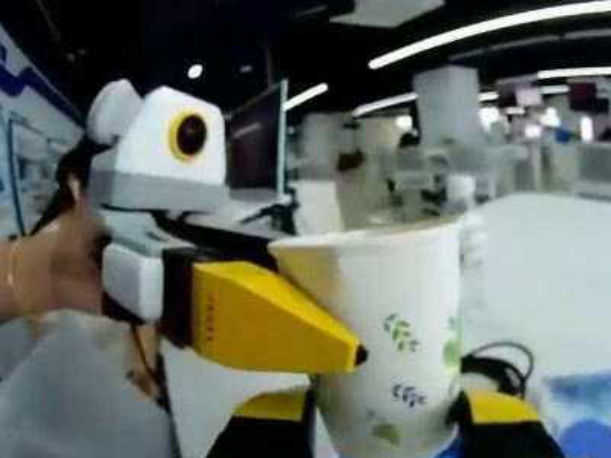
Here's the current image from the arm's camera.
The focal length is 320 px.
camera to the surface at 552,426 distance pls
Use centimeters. 16 cm
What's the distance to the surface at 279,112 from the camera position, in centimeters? 62 cm
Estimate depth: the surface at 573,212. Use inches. 26 in
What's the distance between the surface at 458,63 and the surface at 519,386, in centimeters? 600 cm
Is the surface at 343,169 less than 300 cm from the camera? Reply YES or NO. NO
